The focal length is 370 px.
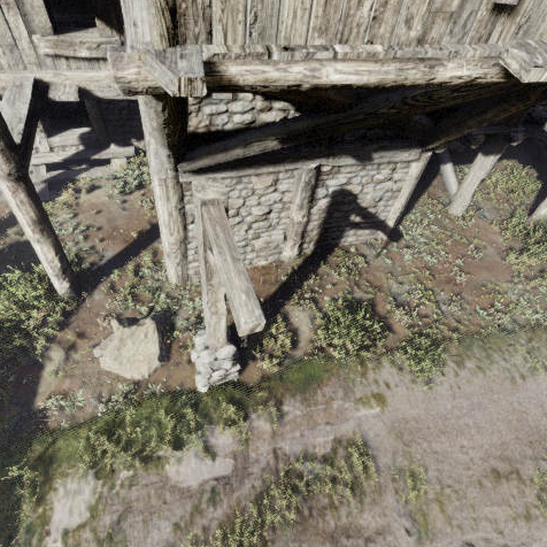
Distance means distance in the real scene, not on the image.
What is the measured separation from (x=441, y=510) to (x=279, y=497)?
2532 millimetres

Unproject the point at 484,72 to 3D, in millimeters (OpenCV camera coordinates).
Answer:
(1892, -1802, 3092)

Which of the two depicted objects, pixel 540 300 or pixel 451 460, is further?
pixel 540 300

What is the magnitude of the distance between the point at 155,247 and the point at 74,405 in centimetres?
367

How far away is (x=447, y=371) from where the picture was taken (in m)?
7.27

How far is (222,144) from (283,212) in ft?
8.37

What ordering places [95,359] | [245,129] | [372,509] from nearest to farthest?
[245,129] < [372,509] < [95,359]

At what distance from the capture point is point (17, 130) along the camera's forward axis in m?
5.63

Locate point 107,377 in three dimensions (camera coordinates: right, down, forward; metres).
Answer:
(-3.15, 1.93, 7.30)

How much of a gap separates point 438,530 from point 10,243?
35.4ft

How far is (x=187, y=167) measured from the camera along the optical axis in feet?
17.8

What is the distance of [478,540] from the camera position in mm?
5897

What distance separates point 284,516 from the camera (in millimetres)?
6000

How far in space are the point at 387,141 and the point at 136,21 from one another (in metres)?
5.27

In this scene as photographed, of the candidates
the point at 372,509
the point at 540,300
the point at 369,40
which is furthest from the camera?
the point at 540,300

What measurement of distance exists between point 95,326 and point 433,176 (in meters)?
9.63

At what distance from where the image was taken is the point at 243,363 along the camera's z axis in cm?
744

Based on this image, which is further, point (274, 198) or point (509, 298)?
point (509, 298)

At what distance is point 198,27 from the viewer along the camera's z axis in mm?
2365

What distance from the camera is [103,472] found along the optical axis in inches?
248

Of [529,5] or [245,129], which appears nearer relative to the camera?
[529,5]

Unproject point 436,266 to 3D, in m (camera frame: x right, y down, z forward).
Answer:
(3.90, -0.21, 8.75)

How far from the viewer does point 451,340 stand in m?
7.69
